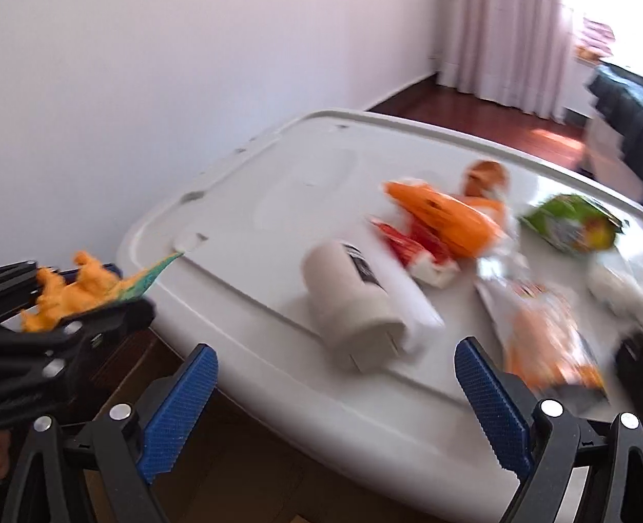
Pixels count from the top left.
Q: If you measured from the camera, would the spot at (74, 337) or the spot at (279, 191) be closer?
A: The spot at (74, 337)
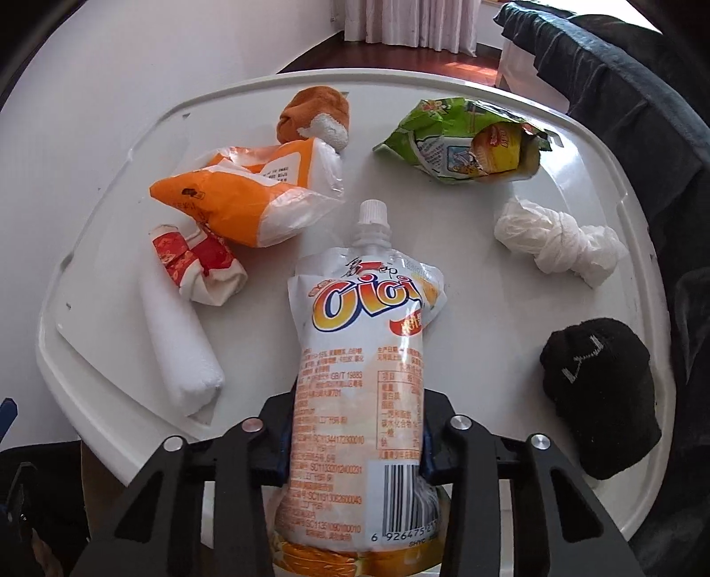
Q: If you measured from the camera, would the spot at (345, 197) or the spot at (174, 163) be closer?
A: The spot at (345, 197)
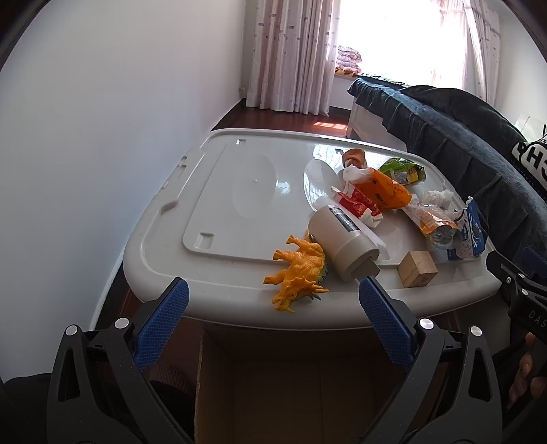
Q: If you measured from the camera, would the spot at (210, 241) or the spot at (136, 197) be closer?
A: The spot at (210, 241)
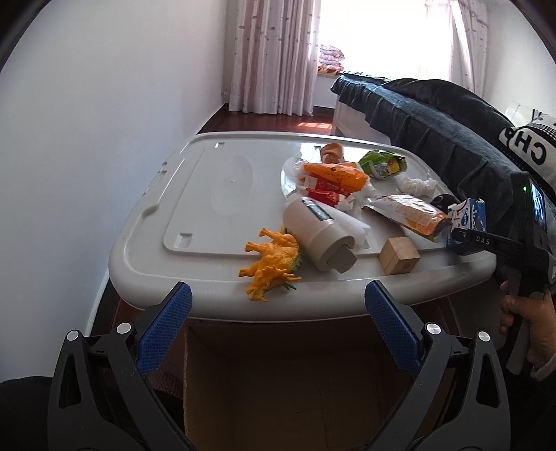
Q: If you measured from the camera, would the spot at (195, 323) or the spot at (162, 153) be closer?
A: The spot at (195, 323)
